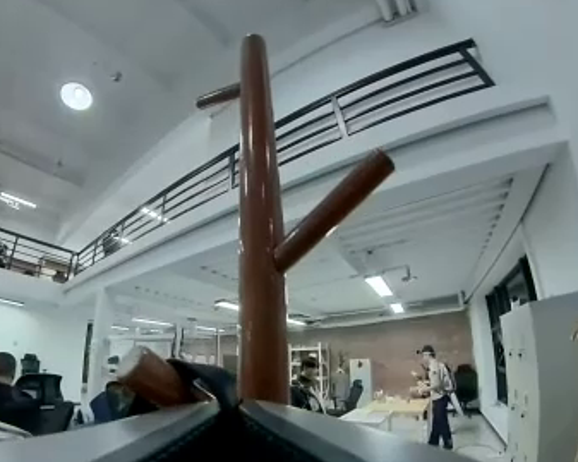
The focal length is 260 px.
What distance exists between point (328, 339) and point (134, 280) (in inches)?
167.97

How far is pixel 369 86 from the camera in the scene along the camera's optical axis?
2426 millimetres

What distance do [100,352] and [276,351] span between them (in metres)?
4.33

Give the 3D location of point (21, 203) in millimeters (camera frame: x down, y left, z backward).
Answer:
(-1042, 6831, -4696)

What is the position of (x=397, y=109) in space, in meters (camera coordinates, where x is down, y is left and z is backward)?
(-1.059, -0.944, -2.180)

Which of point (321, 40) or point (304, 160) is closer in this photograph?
point (304, 160)

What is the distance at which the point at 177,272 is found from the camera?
9.767ft

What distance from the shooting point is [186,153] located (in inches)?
162.88

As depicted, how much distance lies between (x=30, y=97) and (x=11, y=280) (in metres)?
3.70

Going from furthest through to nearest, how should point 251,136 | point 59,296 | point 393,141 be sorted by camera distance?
point 59,296, point 393,141, point 251,136

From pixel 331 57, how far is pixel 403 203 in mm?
2221

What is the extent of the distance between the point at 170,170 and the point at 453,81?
4.15 meters

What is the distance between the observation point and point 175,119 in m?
4.00

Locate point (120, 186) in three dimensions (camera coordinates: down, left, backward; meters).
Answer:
(-1.015, 3.349, -4.620)

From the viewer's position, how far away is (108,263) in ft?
11.12

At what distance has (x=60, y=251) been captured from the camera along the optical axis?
484.0 cm

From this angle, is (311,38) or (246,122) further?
(311,38)

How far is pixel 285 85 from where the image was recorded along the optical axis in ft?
10.68

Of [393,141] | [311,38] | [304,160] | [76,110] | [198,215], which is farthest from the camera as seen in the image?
[76,110]

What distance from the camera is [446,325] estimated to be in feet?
16.06

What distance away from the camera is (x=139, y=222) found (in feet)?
12.54

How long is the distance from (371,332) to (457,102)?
4702 mm

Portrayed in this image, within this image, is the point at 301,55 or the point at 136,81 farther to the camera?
the point at 136,81
